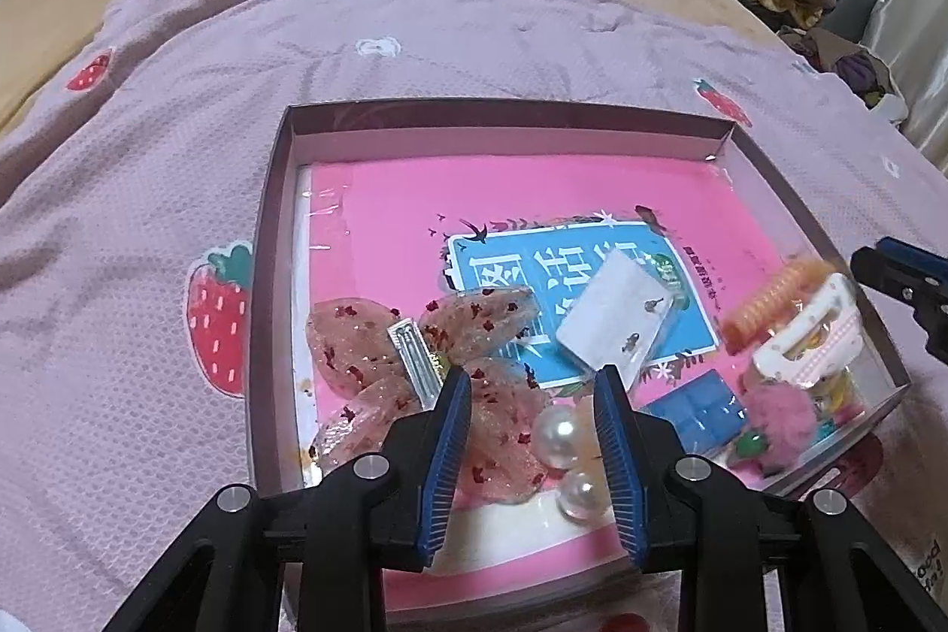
Q1. In the picture, is moving to the blue case located at (697, 412) from the centre a move towards or away from the right edge?
A1. towards

Q2. If the picture were flipped upside down, would the white earring card located at (618, 318) be below the pearl hair clip?
A2. yes

Q3. In a Cartesian frame with y pointing up over the image, would subtracting the y of the pearl hair clip from the y of the white earring card located at (618, 318) give a positive or negative number?
A3. positive

